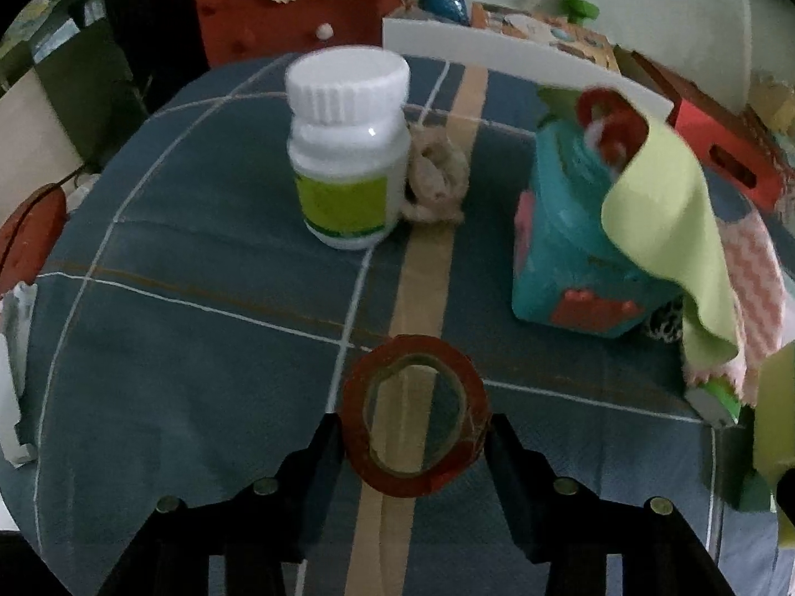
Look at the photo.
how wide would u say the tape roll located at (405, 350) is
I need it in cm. Around 5.3 cm
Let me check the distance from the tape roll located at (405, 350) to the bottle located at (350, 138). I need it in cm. Around 8.7 cm
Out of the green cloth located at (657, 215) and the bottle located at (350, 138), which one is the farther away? The bottle
